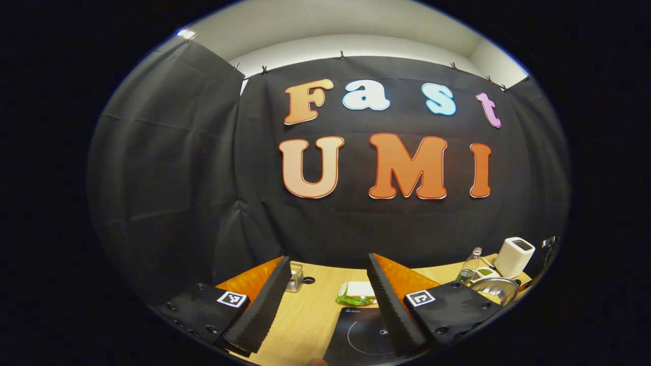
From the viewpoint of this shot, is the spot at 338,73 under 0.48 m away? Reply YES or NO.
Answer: NO
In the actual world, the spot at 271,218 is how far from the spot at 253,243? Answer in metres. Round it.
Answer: 0.20
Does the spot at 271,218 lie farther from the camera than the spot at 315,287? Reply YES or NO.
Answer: YES
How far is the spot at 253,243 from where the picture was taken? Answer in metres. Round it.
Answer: 0.77
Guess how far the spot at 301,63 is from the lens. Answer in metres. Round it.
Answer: 0.80
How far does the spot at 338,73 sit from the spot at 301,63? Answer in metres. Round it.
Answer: 0.33
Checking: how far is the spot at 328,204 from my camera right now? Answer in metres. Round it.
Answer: 0.71
